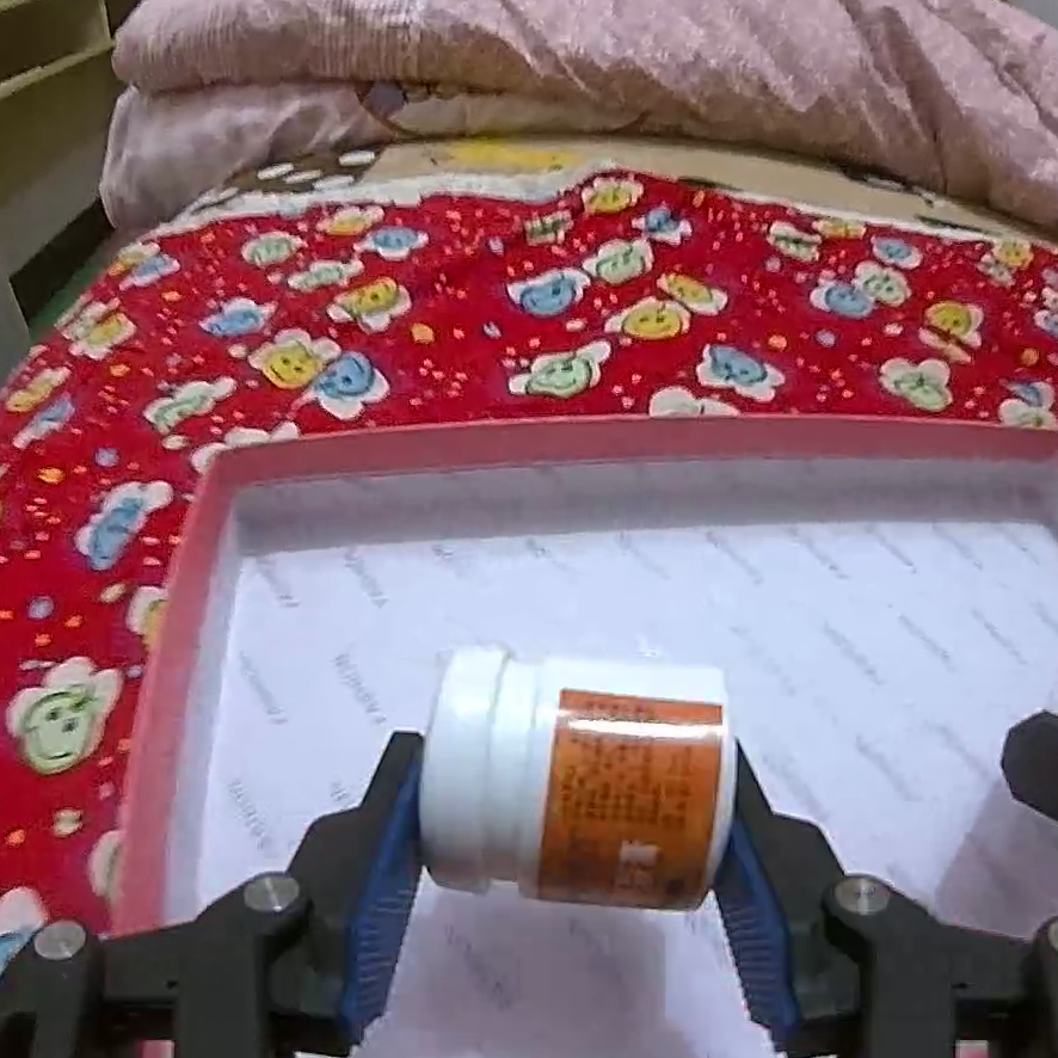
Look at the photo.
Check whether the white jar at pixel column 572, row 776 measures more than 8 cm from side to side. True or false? False
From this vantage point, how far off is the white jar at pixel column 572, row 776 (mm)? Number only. 93
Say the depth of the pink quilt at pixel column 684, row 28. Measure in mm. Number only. 490
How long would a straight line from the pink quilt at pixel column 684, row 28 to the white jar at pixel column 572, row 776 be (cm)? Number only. 63.4
